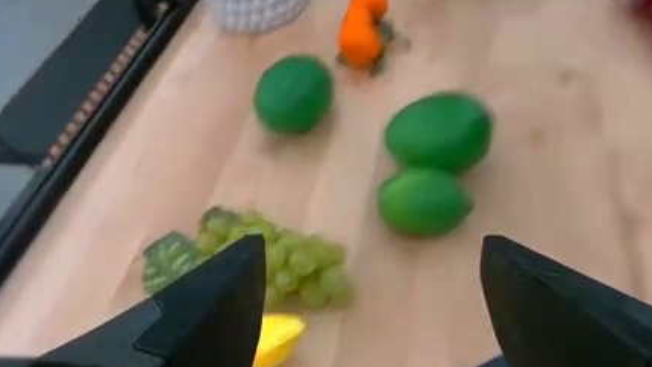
Does the camera see the point at 610,272 from a shorter distance than the point at 508,32? Format: JSON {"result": true}
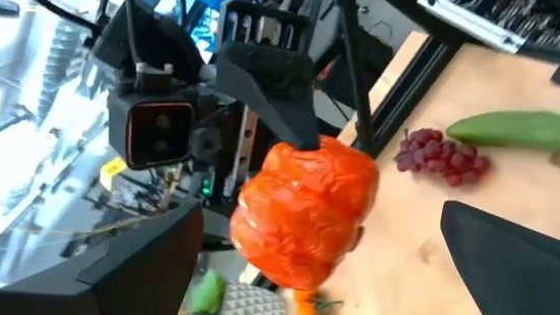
Does the camera see the point at 350,162 from a shorter distance than the point at 485,217? Format: JSON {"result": false}
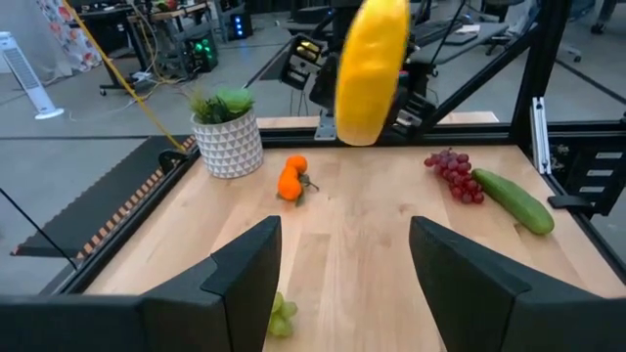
Does the camera see the point at 303,40 from a shorter distance than the point at 368,61? Format: JSON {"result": false}
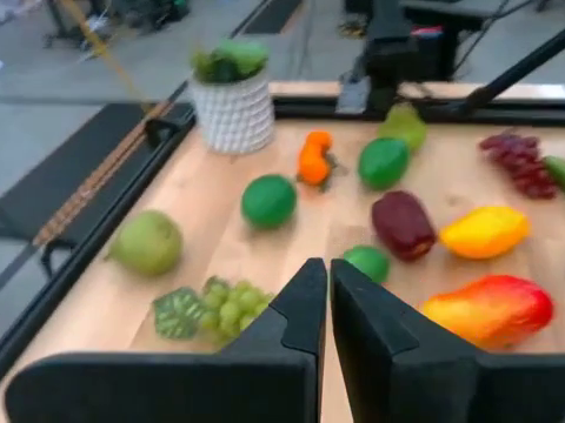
Does the camera see the point at 458,176 from a shorter distance than the point at 145,94? Format: JSON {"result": true}
